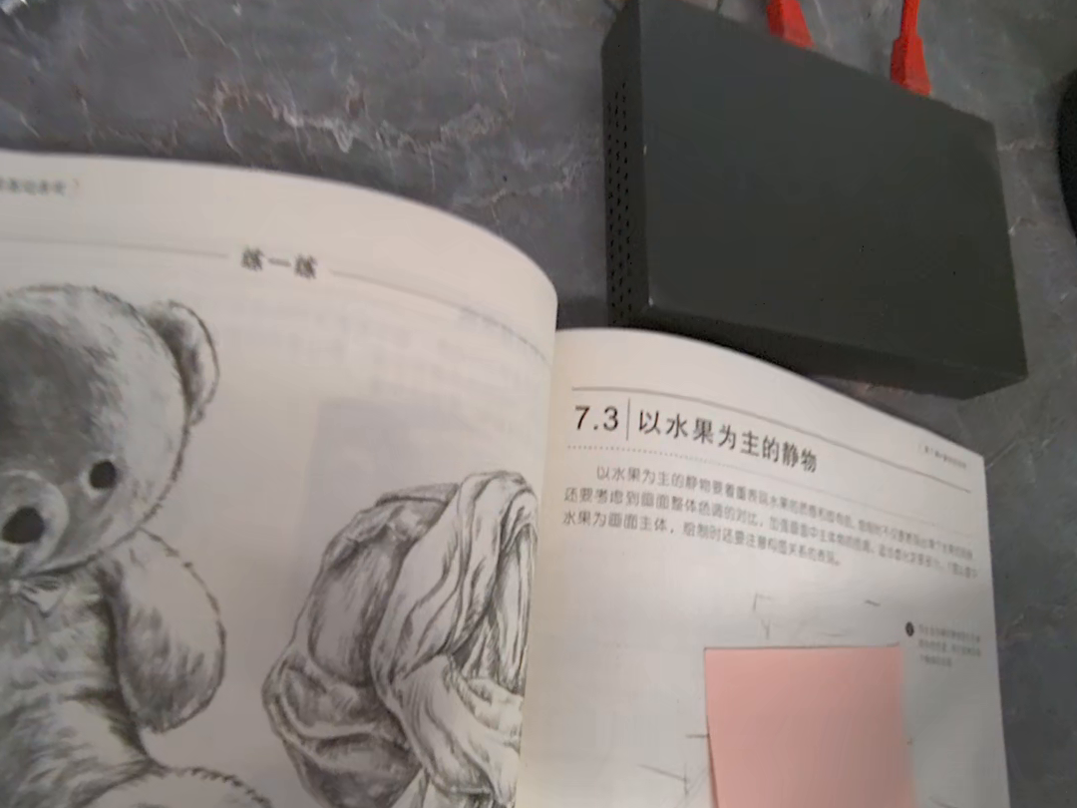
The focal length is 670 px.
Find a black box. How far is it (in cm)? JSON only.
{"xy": [808, 238], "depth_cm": 21.6}
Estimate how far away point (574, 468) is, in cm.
18.1
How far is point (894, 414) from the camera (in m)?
0.252
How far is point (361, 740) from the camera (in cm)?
12.7
